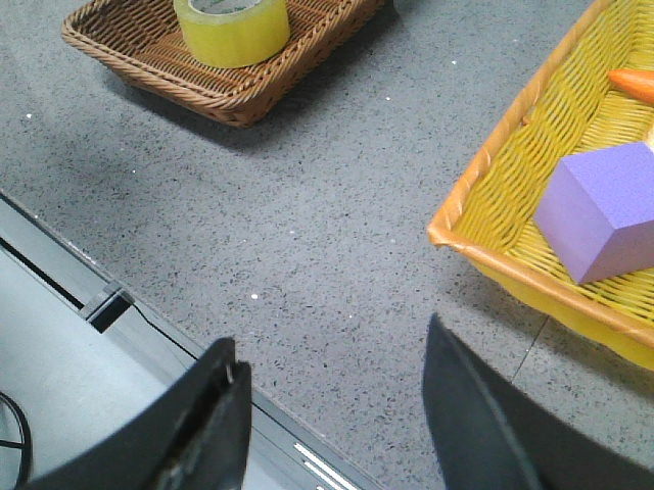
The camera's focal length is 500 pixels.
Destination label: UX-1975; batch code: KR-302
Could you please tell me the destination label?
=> The destination label is UX-1975.
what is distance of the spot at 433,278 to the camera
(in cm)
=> Roughly 36.6 cm from the viewpoint.
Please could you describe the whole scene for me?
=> Two baskets rest on a speckled grey surface, a brown one at the top left and a yellow one at the right. The brown one holds a yellow roll-shaped item, while the yellow one holds a purple block and an orange object, among other things. Two dark gripper fingers reach in from the bottom, and a smooth pale grey area with a black cable lies at the lower left.
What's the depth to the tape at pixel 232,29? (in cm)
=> Depth: 48.1 cm.
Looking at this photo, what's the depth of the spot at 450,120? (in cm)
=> Roughly 46.3 cm from the viewpoint.
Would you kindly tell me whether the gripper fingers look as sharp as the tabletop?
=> No, the gripper fingers look blurrier than the tabletop.
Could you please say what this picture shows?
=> It shows a speckled grey surface with a brown basket holding a yellow roll-shaped item and a yellow basket holding a purple block and an orange object, seen above two dark gripper fingers.
